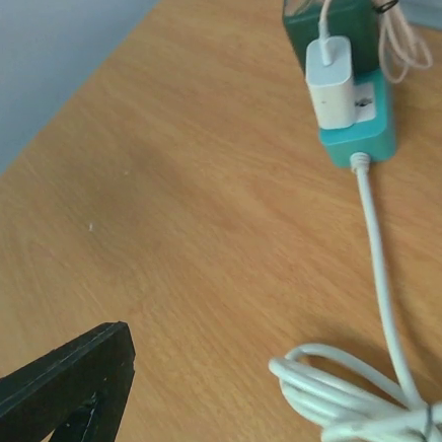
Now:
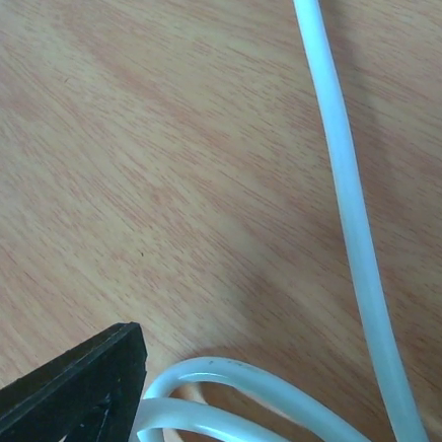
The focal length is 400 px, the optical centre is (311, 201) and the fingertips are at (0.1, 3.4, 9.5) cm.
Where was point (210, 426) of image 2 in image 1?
[313, 375]
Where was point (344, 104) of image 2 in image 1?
[378, 227]
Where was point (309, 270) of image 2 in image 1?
[361, 301]
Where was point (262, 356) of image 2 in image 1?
[339, 342]
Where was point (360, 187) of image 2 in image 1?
[385, 264]
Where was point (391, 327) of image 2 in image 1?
[397, 327]
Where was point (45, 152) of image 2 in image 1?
[237, 247]
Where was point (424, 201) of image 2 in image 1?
[415, 270]
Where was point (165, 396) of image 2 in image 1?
[293, 360]
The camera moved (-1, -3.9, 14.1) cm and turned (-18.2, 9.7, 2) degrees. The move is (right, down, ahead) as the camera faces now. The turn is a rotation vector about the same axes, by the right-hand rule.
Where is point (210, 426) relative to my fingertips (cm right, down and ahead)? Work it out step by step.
Same point in image 1: (313, 375)
Lens distortion: small
Corrected for the turn = (313, 375) rotated by (18.2, -9.7, -2) degrees = (250, 240)
Parallax in y = 240 - 426 = -186 px
Pixels from centre = 240 - 201 = 39 px
Depth = (focal length × move down - pixels from centre × move ahead) / parallax = (400 × (-3.9) - 39 × 14.1) / (-186) = (-1560 - 549.9) / (-186) = -2109.9 / (-186) = 11.3 cm
Right of the camera = (x - centre x) × depth / focal length = (210 - 311) × 11.3 / 400 = -2.9 cm
Down from the camera = (y - centre y) × depth / focal length = (426 - 201) × 11.3 / 400 = 6.4 cm
Offset = (right, down, depth) - fingertips = (-2.9, 6.4, 11.3) - (0.1, 3.4, 9.5) = (-3.0, 3.0, 1.8) cm
Between the fingers? no
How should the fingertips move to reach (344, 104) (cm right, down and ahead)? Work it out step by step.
Same point in image 1: (378, 227)
Lens distortion: small
Corrected for the turn = (378, 227) rotated by (18.2, -9.7, -2) degrees = (309, 97)
Parallax in x = 309 - 344 = -35 px
Pixels from centre = 309 - 311 = -2 px
Depth = (focal length × move right - pixels from centre × move ahead) / parallax = (400 × (-1) - (-2) × 14.1) / (-35) = (-400 - (-28.2)) / (-35) = -371.8 / (-35) = 10.6 cm
Right of the camera = (x - centre x) × depth / focal length = (344 - 311) × 10.6 / 400 = 0.9 cm
Down from the camera = (y - centre y) × depth / focal length = (104 - 201) × 10.6 / 400 = -2.6 cm
Offset = (right, down, depth) - fingertips = (0.9, -2.6, 10.6) - (0.1, 3.4, 9.5) = (0.8, -6.0, 1.1) cm
Between the fingers? no
